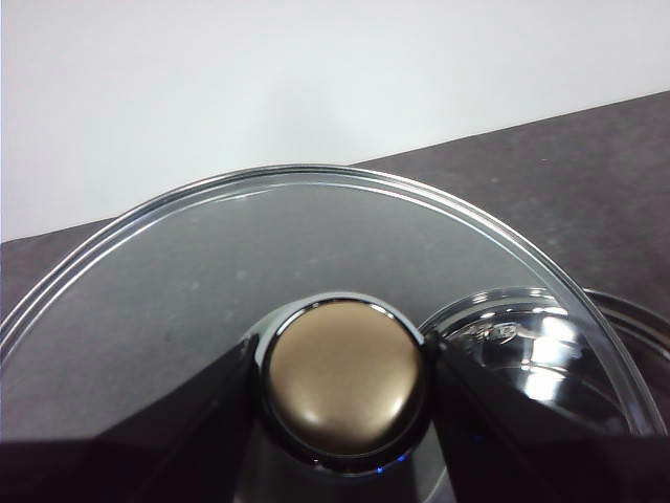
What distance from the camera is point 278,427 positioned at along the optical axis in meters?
0.103

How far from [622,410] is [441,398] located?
92 mm

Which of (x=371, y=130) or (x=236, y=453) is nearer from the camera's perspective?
(x=236, y=453)

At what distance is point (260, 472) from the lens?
0.378 feet

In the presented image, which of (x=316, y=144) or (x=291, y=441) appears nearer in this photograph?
(x=291, y=441)

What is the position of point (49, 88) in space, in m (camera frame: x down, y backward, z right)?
(-0.227, -0.661, -0.406)

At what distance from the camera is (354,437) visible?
0.100 m

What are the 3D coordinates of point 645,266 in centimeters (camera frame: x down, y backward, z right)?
(1.7, -57.5, 36.4)

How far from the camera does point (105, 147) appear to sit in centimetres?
72.7

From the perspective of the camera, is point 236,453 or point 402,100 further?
point 402,100

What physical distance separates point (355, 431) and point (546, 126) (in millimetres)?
849

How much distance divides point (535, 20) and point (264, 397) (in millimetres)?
798

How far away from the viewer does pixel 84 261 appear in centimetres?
17.8

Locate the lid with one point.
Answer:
[210,272]

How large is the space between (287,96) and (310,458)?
696 millimetres

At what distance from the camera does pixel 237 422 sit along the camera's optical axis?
0.106 m

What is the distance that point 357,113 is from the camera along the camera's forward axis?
2.527 feet

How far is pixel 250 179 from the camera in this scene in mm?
190
